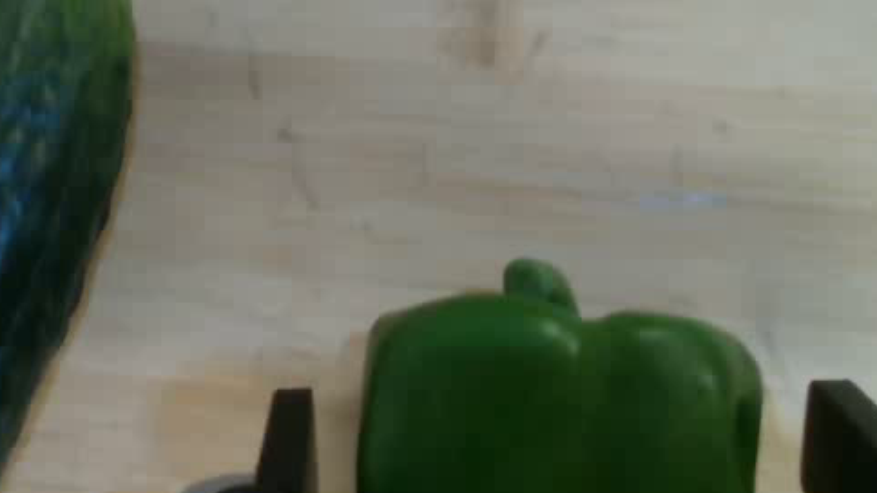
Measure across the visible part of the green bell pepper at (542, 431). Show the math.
Real size ≈ 5.9 cm
Opposite edges: (362, 419), (756, 447)
Size in pixels = √((756 - 362)² + (447 - 419)²) = 395 px
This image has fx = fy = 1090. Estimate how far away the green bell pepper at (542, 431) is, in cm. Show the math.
Distance from the camera = focal length × real size / size in pixels = 1090 × 5.9 / 395 = 16.3 cm
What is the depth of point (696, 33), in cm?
24.2
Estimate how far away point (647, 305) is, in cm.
23.1
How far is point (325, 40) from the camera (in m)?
0.248
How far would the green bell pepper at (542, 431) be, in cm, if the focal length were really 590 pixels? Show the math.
Distance from the camera = focal length × real size / size in pixels = 590 × 5.9 / 395 = 8.8 cm
